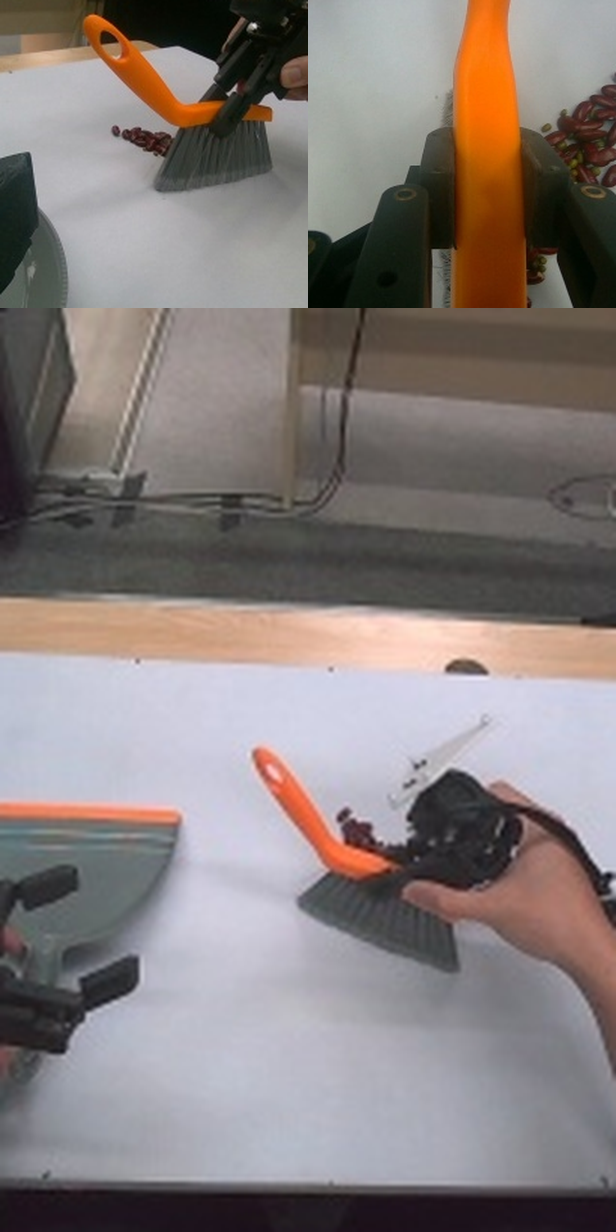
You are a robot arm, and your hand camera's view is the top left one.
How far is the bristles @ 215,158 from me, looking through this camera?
I'd estimate 306 millimeters.
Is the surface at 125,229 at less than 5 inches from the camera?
No
